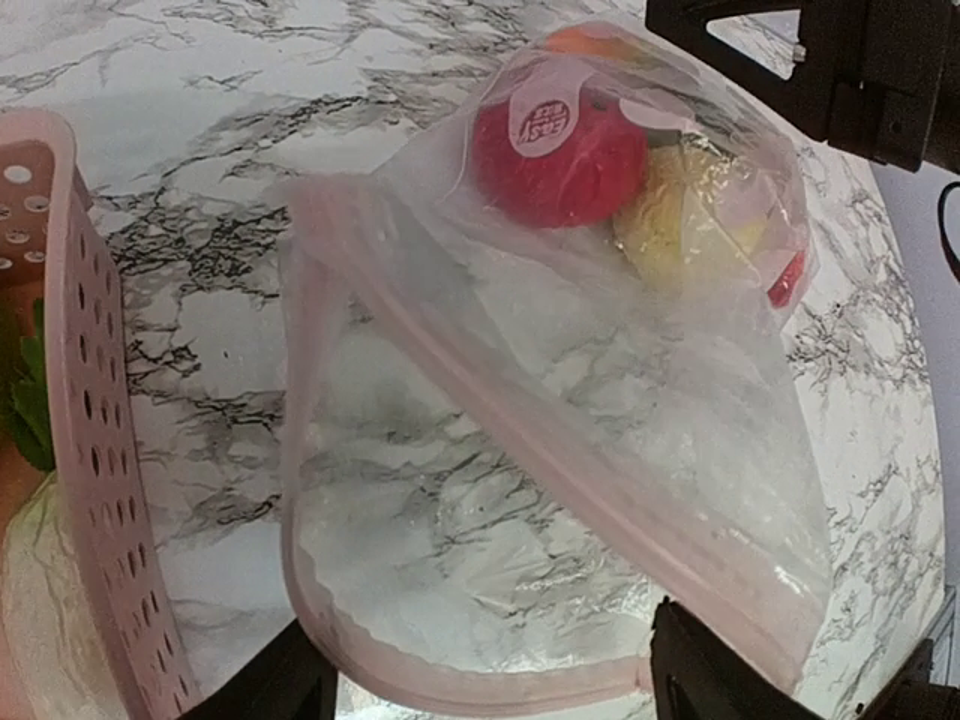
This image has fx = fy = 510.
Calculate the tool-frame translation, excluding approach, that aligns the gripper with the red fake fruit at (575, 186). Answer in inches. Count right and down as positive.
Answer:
[+1.3, -3.0]
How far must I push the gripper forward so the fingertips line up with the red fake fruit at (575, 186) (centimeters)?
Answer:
13.7
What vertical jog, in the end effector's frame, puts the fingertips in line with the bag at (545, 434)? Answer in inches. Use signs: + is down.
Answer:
+1.0
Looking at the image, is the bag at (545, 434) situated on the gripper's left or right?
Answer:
right
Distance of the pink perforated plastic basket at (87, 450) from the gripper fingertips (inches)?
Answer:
3.9
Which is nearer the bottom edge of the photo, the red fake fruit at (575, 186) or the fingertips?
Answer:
the fingertips
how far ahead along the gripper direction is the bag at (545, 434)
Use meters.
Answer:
0.123
